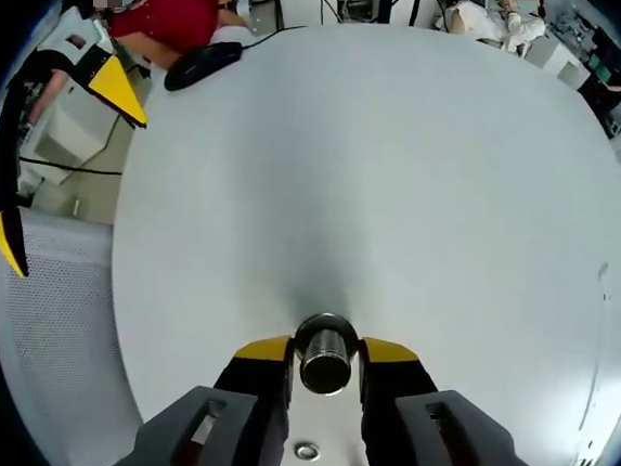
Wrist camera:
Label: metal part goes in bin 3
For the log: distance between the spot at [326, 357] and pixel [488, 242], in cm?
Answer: ~15.4 centimetres.
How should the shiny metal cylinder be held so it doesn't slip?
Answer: Grip it firmly around its sides
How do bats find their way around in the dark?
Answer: Many bats make high-pitched calls and listen for the echoes.
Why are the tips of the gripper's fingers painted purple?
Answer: They're yellow, not purple
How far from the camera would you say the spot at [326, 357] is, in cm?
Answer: ~7.5 centimetres.
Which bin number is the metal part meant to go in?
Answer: Bin 3
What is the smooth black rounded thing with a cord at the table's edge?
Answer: A computer mouse
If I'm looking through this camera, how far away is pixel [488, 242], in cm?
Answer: ~14.1 centimetres.
